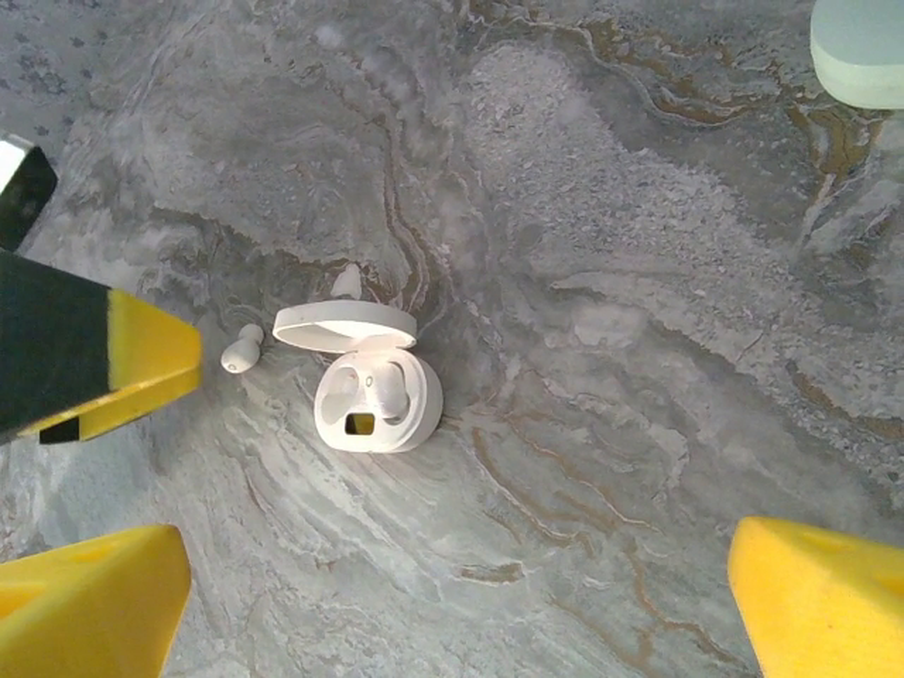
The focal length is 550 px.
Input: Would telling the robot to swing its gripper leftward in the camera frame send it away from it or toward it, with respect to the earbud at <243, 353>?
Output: Toward it.
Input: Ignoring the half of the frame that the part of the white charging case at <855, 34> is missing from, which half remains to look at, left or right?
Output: Right.
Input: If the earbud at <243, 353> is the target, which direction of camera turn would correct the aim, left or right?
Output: Left.
